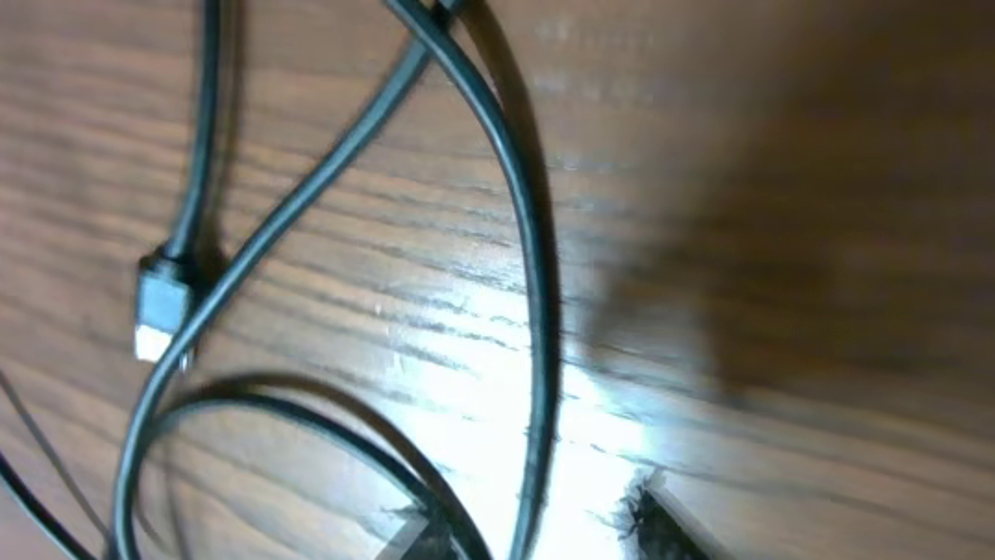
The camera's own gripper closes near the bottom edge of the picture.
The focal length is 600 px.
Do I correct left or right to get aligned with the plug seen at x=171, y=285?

Left.

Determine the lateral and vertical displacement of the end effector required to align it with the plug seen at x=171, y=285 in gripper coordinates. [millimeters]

83 millimeters to the left, 23 millimeters up.

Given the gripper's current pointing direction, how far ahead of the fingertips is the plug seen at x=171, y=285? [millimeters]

~58 millimeters.

